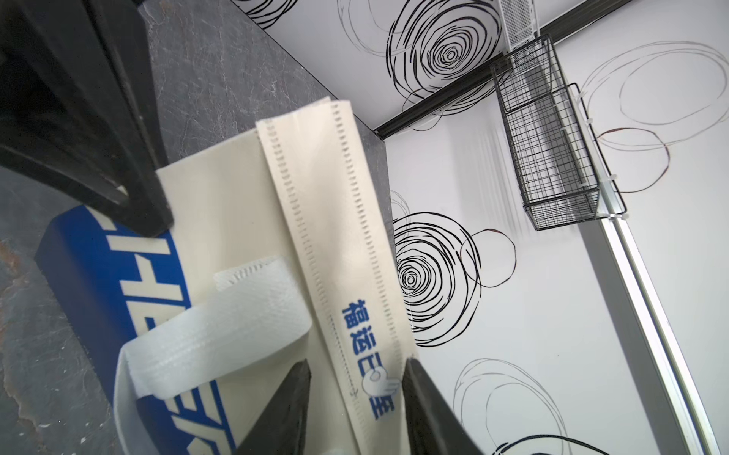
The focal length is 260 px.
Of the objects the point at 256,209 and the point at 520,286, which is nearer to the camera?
the point at 256,209

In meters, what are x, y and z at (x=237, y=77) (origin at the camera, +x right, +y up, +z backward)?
(-0.185, 0.215, -0.393)

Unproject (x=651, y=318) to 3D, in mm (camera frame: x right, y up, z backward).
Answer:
(436, -127, -378)

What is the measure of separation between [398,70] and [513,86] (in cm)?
26.7

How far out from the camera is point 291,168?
0.09 m

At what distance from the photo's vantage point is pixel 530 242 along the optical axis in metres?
0.53

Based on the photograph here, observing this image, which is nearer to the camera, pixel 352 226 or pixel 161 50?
pixel 352 226

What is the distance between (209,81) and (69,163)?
0.32 m

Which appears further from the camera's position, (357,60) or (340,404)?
(357,60)

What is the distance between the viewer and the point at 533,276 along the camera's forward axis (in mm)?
514

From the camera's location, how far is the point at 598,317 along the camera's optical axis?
44.2 centimetres

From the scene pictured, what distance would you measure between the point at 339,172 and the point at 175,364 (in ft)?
0.30

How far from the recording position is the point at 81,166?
0.10m

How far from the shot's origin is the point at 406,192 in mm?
727

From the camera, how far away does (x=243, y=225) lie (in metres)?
0.10

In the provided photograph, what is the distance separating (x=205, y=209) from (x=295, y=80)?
48.1 cm

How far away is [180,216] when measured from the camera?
0.340 feet
